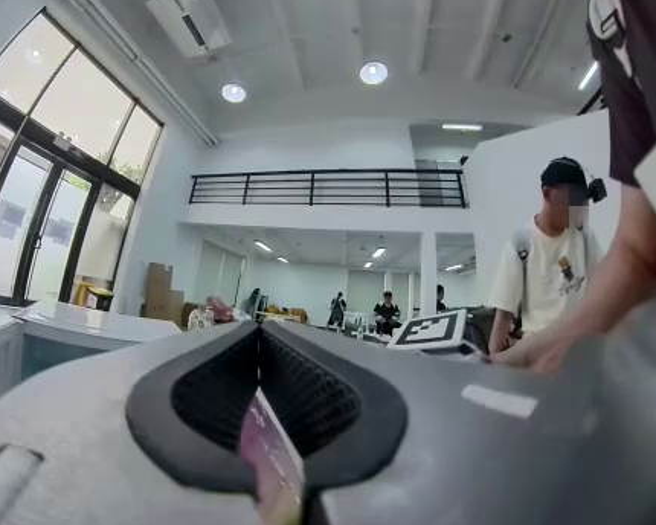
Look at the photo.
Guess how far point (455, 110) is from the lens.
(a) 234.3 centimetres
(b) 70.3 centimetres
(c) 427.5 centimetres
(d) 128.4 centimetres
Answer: (c)
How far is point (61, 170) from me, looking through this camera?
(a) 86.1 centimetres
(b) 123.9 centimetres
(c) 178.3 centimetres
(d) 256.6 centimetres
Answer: (c)
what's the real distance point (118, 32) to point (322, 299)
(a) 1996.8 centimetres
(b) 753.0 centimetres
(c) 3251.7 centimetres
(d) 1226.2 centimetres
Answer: (b)
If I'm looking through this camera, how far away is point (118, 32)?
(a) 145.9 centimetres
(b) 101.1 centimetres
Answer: (a)
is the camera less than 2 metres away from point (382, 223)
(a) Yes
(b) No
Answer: (b)
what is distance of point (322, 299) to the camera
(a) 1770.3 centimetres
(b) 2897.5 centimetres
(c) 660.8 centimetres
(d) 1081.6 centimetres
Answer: (c)
